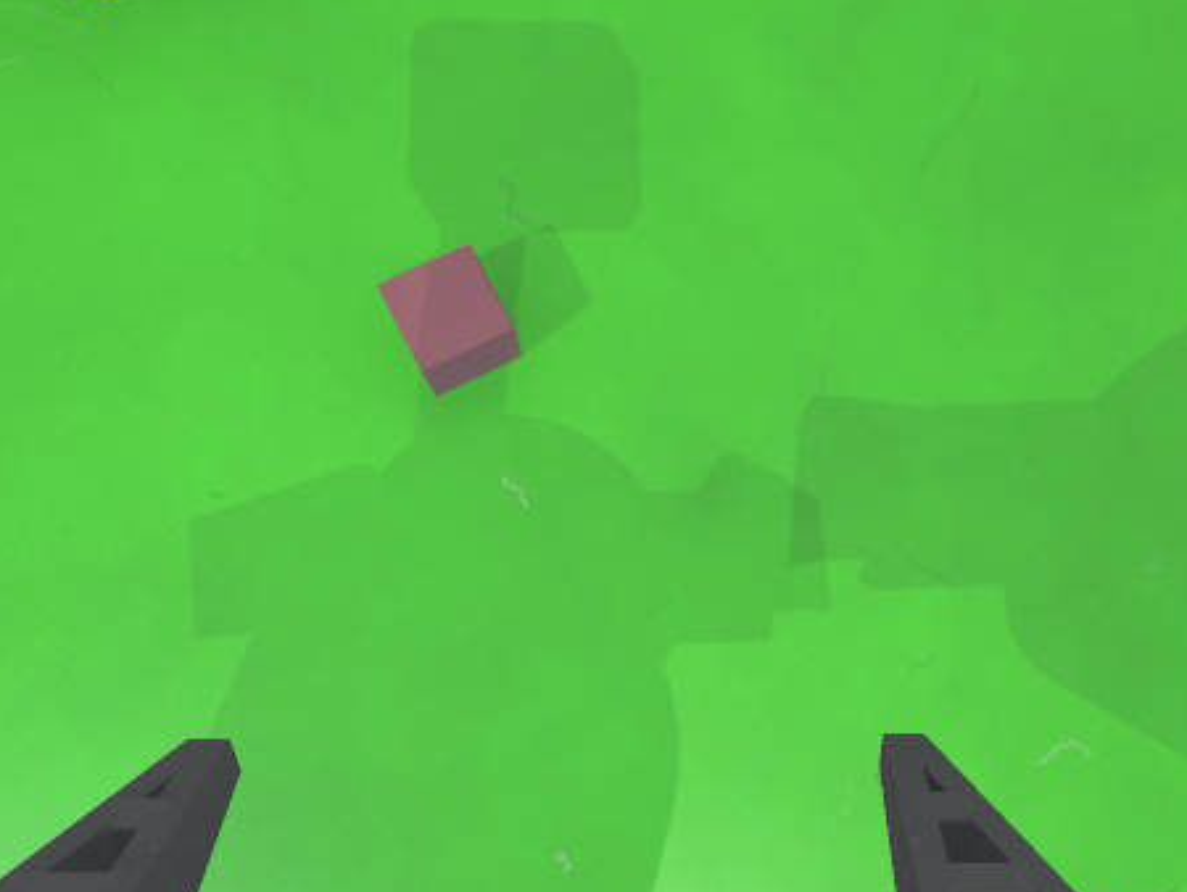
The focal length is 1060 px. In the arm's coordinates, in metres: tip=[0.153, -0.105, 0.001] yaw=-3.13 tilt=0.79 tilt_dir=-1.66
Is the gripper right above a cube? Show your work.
Cube: pixel (452, 320)
Where the gripper would land if lowered vertically: (580, 712)
Gap right in the picture ≈ -0.023 m
Gap up in the picture ≈ 0.068 m
Picture right, in the arm's axes = (cos(yaw), sin(yaw)) = (cos(-3.13), sin(-3.13)) = (-1.000, -0.012)
Picture up, in the arm's axes = (-sin(yaw), cos(yaw)) = (0.012, -1.000)
Move = gap right * picture right + gap up * picture up = -0.023 * (-1.000, -0.012) + 0.068 * (0.012, -1.000) = (0.024, -0.068) m
New position = tip + move = (0.153, -0.105) + (0.024, -0.068) = (0.177, -0.173) m
Distance to move = sqrt(0.024^2 + (-0.068)^2) = 0.072 m
Lined up (within 0.02 m)? 0.072 >= 0.02, so no
